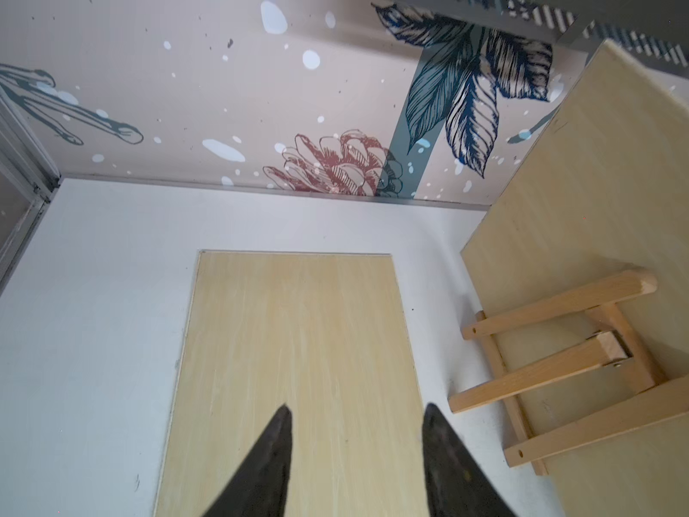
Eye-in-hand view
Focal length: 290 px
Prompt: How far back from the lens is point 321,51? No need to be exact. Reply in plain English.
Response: It's 38cm away.

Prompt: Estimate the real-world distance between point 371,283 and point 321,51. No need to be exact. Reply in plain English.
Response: The distance is about 31cm.

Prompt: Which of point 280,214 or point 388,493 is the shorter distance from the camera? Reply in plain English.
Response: That would be point 388,493.

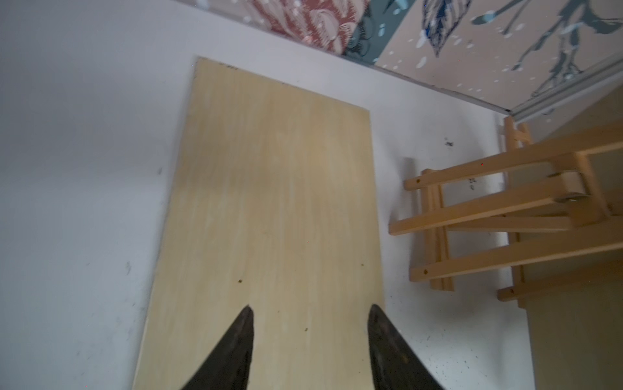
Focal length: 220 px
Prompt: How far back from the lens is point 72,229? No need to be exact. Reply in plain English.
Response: It's 23cm away.

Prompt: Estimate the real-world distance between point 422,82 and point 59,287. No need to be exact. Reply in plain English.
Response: The distance is about 75cm.

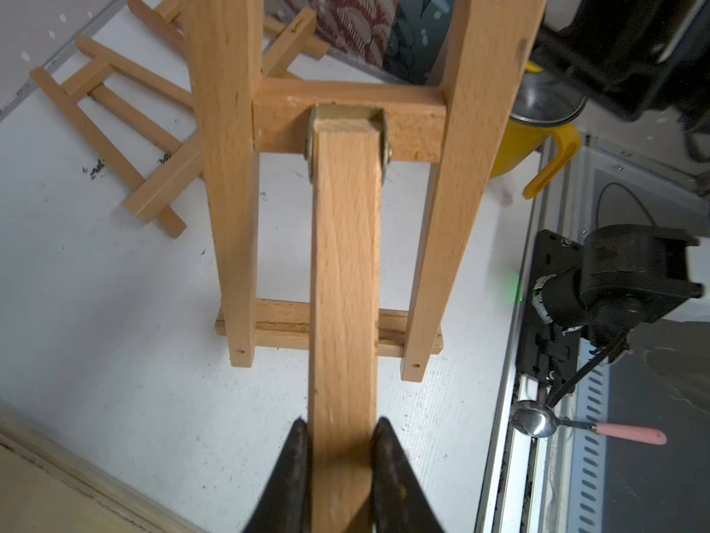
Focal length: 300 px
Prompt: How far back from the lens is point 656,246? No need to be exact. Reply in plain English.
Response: It's 29cm away.

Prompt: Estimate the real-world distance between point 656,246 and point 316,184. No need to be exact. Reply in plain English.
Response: The distance is about 36cm.

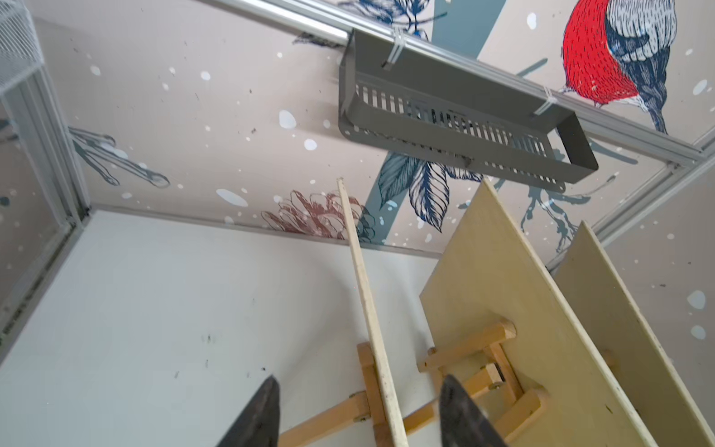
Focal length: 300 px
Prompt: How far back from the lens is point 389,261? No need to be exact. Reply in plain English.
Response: It's 72cm away.

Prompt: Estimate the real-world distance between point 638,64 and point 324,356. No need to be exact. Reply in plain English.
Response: The distance is about 72cm.

